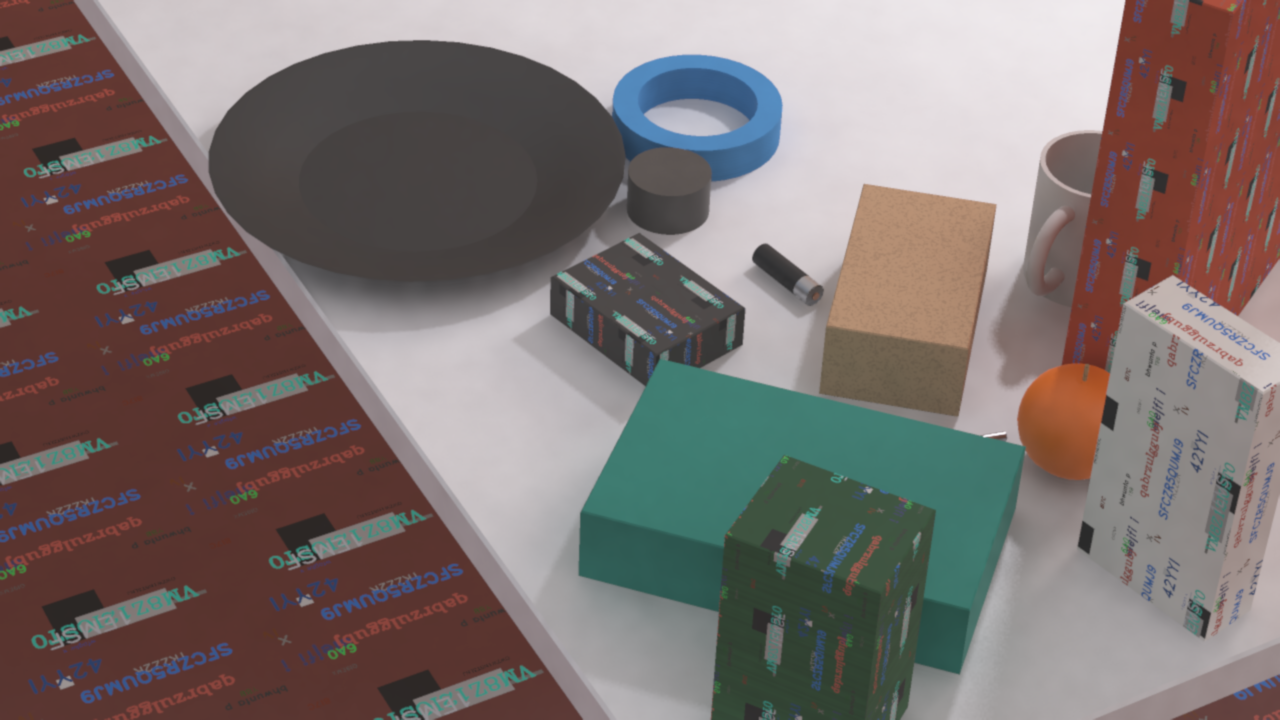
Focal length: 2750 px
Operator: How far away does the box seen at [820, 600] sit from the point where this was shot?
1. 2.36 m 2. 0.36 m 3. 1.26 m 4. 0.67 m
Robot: 3.
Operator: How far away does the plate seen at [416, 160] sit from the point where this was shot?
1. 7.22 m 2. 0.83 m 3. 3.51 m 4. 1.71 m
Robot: 4.
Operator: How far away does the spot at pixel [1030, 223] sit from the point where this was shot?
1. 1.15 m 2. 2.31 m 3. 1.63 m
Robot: 3.
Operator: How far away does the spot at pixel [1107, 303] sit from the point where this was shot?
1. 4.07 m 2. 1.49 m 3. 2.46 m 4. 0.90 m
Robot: 2.
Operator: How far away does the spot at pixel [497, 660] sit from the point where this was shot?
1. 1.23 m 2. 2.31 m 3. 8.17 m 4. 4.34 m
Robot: 2.
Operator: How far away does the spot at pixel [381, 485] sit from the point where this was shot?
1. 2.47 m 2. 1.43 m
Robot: 1.
